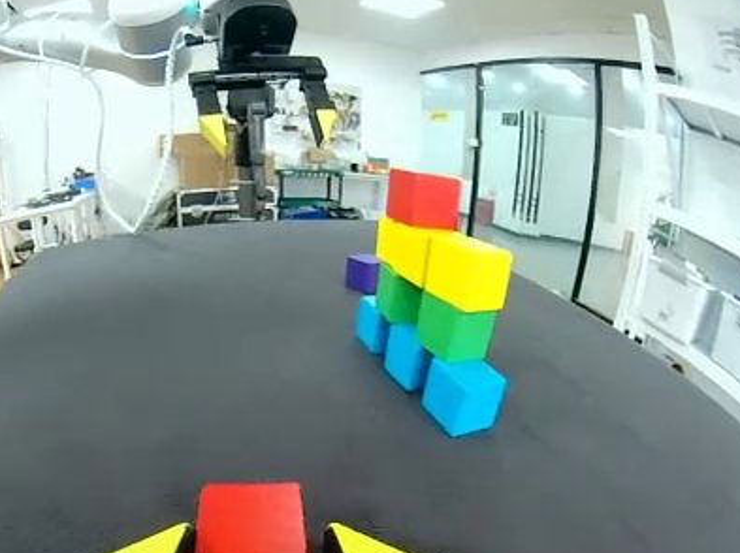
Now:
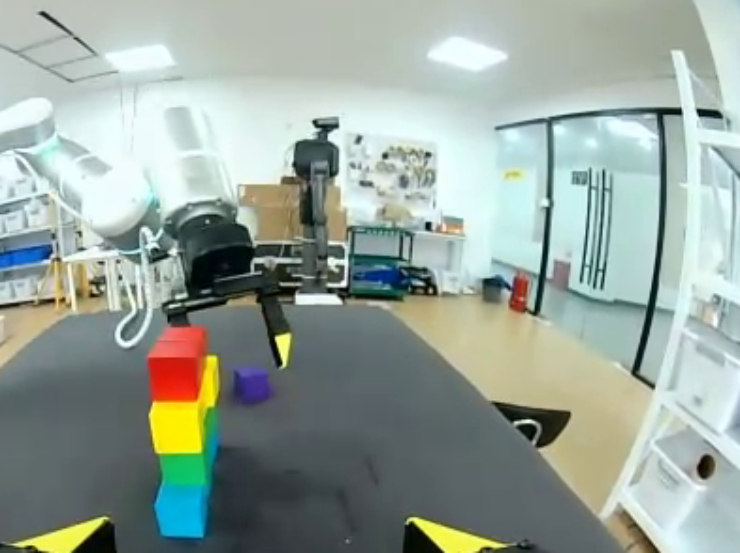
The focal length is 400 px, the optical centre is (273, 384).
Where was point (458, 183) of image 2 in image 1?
[383, 125]
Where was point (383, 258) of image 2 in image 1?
[310, 200]
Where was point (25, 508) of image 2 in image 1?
[196, 462]
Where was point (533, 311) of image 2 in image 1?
hidden
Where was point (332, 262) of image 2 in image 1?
[266, 204]
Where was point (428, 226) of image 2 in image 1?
[354, 167]
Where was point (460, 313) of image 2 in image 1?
hidden
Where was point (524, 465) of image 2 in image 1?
[624, 343]
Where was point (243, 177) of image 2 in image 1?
[165, 128]
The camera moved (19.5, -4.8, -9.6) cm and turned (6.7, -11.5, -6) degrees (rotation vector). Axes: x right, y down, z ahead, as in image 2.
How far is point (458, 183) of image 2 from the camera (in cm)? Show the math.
Same point in image 1: (383, 125)
Lens distortion: too large to triangulate
Depth by eye ≈ 413.5 cm
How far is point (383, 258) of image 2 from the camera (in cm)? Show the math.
Same point in image 1: (310, 200)
Lens distortion: too large to triangulate
Depth by eye ≈ 416.6 cm
